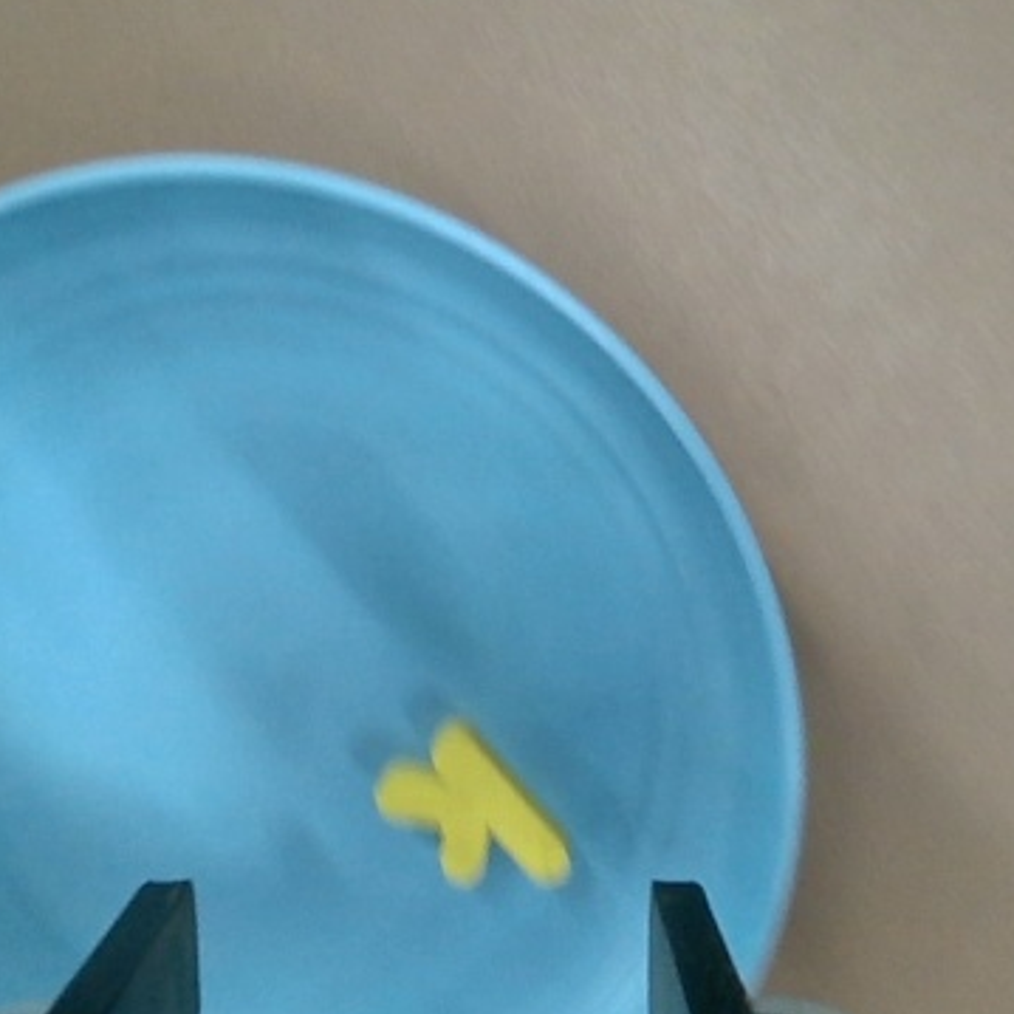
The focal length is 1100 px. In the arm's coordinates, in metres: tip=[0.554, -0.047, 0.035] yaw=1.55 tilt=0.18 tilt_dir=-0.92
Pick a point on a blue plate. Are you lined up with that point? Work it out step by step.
Blue plate: at (182, 481)
Where the gripper would land: (460, 815)
Error right in the picture ≈ -0.051 m
Error up in the picture ≈ 0.061 m
Picture right, in the arm's axes = (cos(yaw), sin(yaw)) = (cos(1.55), sin(1.55)) = (0.021, 1.000)
Picture up, in the arm's axes = (-sin(yaw), cos(yaw)) = (-1.000, 0.021)
Move = error right × picture right + error up × picture up = -0.051 × (0.021, 1.000) + 0.061 × (-1.000, 0.021) = (-0.062, -0.050) m
Target = tip + move = (0.554, -0.047) + (-0.062, -0.050) = (0.492, -0.097) m
Length of the move = √((-0.062)² + (-0.050)²) = 0.080 m
Lined up (within 0.02 m)? 0.080 ≥ 0.02, so no
